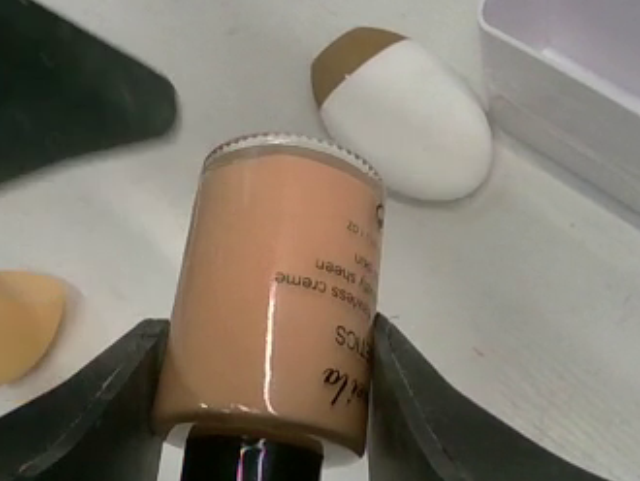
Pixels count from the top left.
| sensor-to-point at <410, 394> distance | 0.105 m |
| range to the point at <268, 47> | 0.400 m |
| the point at <565, 136> camera depth | 0.311 m |
| the point at <10, 136> depth from viewpoint | 0.166 m |
| range the point at <565, 136> to the point at <10, 136> | 0.223 m |
| distance camera to the point at <590, 258> | 0.316 m |
| depth of the point at <20, 369> | 0.338 m |
